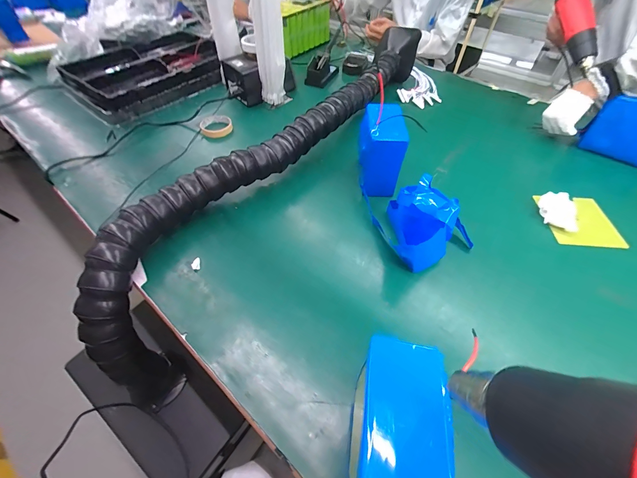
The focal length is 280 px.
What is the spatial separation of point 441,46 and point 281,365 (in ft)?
4.639

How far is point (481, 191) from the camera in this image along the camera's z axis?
69.9 centimetres

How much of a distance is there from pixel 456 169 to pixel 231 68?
2.208 feet

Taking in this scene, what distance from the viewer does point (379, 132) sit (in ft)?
1.803

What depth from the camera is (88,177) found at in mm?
683

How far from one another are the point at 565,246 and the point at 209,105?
3.027 feet

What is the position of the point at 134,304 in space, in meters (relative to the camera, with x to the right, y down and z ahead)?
(-0.478, 0.170, 0.740)

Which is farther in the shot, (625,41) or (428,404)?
(625,41)

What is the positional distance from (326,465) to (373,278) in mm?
278

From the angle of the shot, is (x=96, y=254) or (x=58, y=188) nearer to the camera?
(x=96, y=254)

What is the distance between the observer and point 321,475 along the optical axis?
336mm

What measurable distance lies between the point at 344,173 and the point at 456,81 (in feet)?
2.055

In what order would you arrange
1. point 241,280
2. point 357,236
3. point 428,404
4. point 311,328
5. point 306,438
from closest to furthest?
point 428,404 < point 306,438 < point 311,328 < point 241,280 < point 357,236

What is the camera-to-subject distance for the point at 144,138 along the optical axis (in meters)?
0.791

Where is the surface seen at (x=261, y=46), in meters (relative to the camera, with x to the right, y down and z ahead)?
(-0.146, -0.494, 0.733)

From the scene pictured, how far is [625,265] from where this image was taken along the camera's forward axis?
1.791 ft

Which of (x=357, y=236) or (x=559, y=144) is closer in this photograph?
(x=357, y=236)

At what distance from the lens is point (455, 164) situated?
0.742m

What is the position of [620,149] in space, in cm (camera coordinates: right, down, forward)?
(75.4, -22.2, 71.1)

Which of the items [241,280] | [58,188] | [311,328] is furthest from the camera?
[58,188]

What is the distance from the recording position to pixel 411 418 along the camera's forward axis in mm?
254

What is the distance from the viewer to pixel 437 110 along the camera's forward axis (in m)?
0.887

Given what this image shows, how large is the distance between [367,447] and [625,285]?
60.1 centimetres
